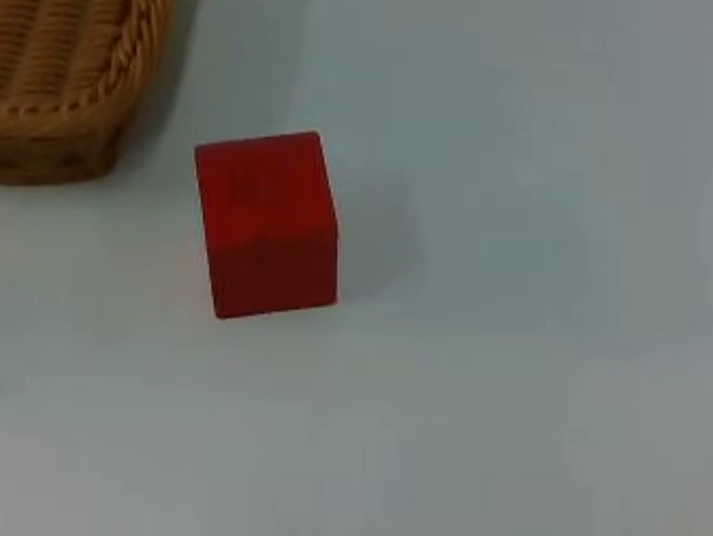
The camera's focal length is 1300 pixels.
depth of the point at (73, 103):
48 cm.
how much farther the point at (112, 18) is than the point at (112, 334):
9 cm.
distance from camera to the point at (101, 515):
45 cm.
